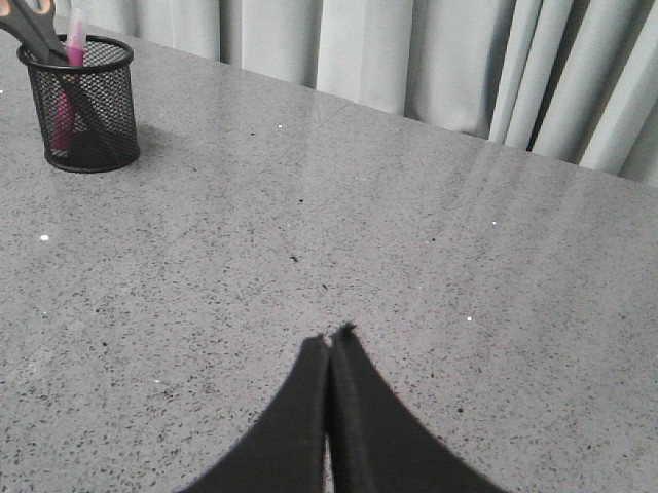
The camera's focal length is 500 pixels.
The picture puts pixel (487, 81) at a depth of 64.5 cm.
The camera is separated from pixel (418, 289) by 38.5 cm.
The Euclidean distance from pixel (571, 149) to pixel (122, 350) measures 58.2 cm.
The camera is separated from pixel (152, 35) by 78.5 cm.
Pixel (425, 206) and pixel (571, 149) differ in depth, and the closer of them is pixel (425, 206).
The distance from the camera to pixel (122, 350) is 30.2 cm.
